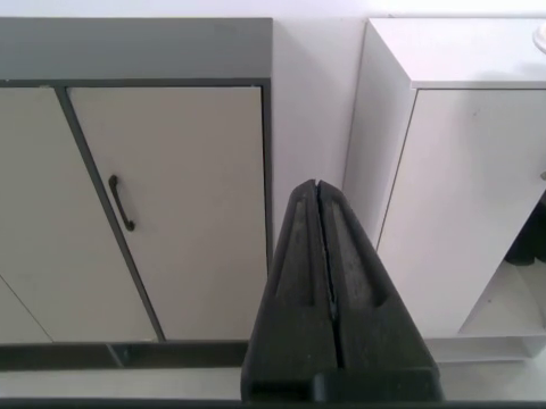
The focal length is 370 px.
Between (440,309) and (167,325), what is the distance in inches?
20.98

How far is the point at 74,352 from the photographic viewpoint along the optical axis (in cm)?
84.8

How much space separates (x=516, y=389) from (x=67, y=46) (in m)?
1.089

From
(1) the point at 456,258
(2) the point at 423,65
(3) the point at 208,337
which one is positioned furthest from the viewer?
(3) the point at 208,337

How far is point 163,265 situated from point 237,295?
0.142 metres

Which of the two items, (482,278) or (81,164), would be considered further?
(482,278)

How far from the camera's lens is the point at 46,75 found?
41.5 cm

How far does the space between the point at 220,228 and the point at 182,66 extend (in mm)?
228

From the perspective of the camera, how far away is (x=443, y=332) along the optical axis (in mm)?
780

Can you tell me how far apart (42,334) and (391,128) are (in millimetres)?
773

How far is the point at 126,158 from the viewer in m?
0.472

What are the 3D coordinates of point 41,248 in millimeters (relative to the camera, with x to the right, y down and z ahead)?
(-359, 68, 591)

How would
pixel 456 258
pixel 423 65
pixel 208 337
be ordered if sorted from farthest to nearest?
pixel 208 337
pixel 456 258
pixel 423 65

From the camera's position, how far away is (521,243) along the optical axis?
71.2 centimetres

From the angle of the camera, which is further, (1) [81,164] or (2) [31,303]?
(2) [31,303]

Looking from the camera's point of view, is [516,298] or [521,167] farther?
[516,298]

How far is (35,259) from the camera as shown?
0.609m

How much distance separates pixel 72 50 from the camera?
467 millimetres

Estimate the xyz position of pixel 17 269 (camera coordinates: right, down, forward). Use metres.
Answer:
(-0.421, 0.108, 0.629)

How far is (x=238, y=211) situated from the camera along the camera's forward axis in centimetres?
52.5

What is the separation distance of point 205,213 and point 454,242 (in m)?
0.387

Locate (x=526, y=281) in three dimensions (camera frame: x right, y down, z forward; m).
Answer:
(0.604, 0.184, 0.869)

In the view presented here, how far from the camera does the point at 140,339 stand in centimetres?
77.0
